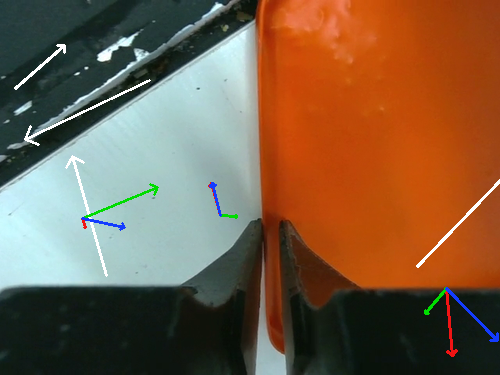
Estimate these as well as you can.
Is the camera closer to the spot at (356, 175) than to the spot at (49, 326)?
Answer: nope
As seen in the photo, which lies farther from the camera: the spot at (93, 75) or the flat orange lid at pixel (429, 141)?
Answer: the flat orange lid at pixel (429, 141)
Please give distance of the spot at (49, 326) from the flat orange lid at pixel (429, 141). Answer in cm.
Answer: 15.0 centimetres
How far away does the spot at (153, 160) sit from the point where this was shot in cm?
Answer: 13.5 centimetres
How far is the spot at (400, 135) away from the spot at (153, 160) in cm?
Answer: 10.2 centimetres
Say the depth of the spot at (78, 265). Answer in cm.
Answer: 14.8 centimetres
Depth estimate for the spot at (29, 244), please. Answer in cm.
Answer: 14.2 centimetres
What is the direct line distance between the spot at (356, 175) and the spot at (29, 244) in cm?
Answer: 13.8 centimetres
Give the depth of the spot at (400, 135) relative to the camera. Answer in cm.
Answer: 14.0 centimetres
